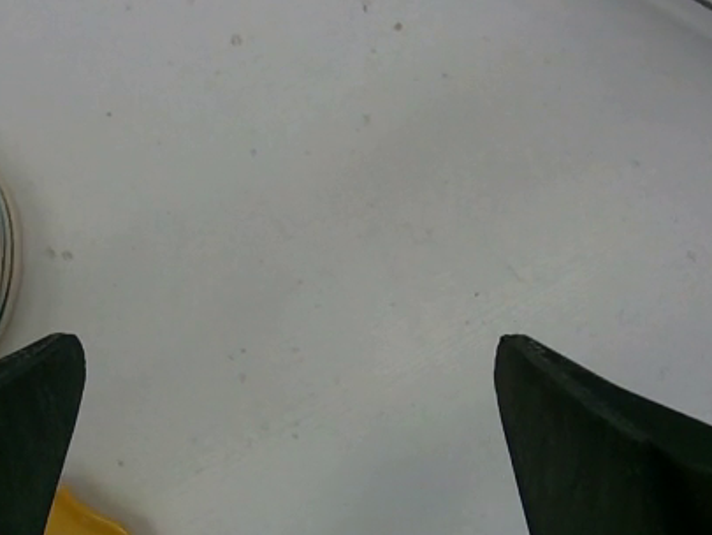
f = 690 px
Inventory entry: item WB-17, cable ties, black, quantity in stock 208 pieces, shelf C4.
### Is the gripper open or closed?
Open

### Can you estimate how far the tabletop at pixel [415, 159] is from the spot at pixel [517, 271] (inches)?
3.7

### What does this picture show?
Two dark gripper fingers are spread over a speckled whitish surface, with part of a round-edged object at the left edge and a bit of something yellow at the bottom left.

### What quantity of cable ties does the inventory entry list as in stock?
208 pieces

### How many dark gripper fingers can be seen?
There are two dark gripper fingers.

